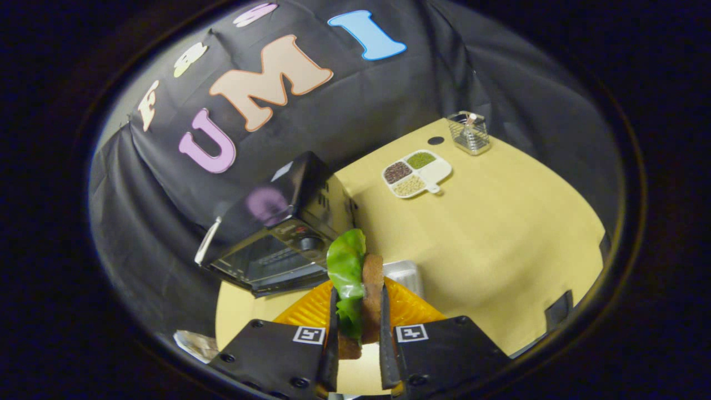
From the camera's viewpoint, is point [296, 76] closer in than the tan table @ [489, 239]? no
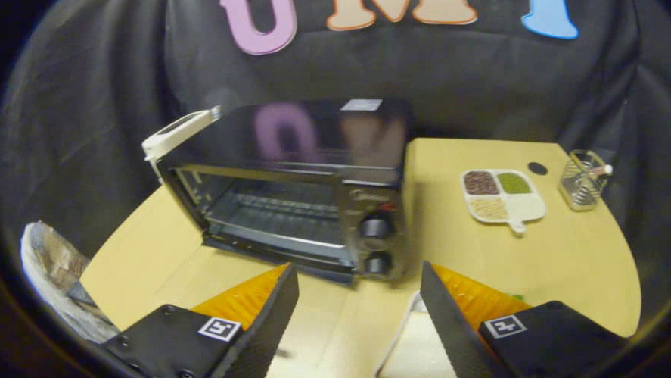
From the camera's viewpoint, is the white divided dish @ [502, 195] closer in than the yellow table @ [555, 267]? no
